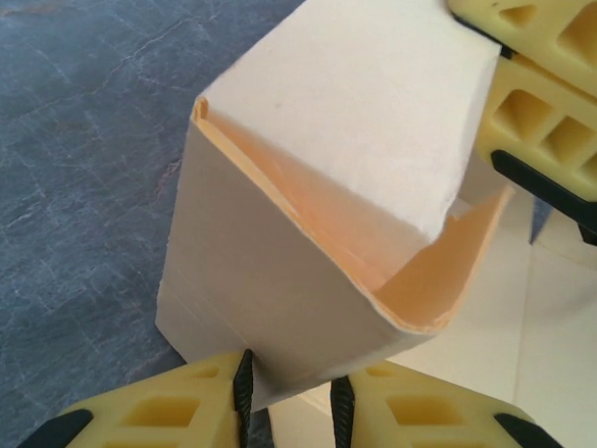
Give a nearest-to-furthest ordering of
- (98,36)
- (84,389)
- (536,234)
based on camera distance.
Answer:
(84,389), (98,36), (536,234)

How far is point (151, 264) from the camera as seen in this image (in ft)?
0.47

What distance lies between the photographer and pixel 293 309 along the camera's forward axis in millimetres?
69

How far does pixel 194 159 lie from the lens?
67mm

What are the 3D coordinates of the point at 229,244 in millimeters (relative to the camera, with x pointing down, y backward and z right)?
(4, -73, -13)

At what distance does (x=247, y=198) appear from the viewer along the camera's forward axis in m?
0.06

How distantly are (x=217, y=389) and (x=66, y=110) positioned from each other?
0.14 metres

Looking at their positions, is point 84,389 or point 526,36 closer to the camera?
point 526,36

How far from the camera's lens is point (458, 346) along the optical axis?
0.17m

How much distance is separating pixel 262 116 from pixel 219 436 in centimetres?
4.9

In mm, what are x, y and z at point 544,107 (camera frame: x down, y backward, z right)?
(-27, -93, 56)

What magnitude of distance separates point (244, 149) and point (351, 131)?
0.02 metres

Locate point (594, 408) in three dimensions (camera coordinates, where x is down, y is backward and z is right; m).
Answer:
(0.081, -0.180, 0.130)

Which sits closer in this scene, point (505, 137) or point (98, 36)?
point (505, 137)

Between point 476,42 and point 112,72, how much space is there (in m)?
0.16

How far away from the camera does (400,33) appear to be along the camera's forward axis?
0.259ft

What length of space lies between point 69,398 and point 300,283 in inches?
3.80

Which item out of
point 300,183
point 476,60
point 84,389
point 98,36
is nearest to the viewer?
point 300,183

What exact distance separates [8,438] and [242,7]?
233 mm

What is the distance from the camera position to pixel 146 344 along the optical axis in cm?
13.2

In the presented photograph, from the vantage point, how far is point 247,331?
0.282ft

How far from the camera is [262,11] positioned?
0.24 metres

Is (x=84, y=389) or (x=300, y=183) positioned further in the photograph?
(x=84, y=389)
